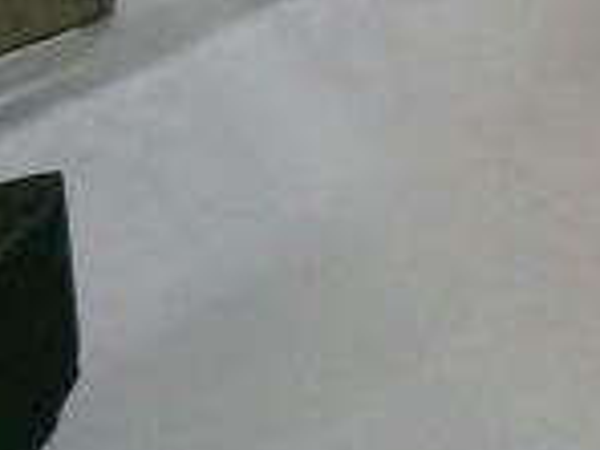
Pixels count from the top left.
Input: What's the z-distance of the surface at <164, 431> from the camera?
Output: The depth of the surface at <164, 431> is 20.7 centimeters.
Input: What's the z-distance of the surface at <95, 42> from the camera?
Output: The depth of the surface at <95, 42> is 26.1 centimeters.
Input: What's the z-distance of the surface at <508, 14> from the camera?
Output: The depth of the surface at <508, 14> is 29.4 centimeters.
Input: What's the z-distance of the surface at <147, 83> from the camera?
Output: The depth of the surface at <147, 83> is 25.7 centimeters.
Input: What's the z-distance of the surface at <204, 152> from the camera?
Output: The depth of the surface at <204, 152> is 24.8 centimeters.
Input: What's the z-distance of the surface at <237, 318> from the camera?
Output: The depth of the surface at <237, 318> is 22.4 centimeters.
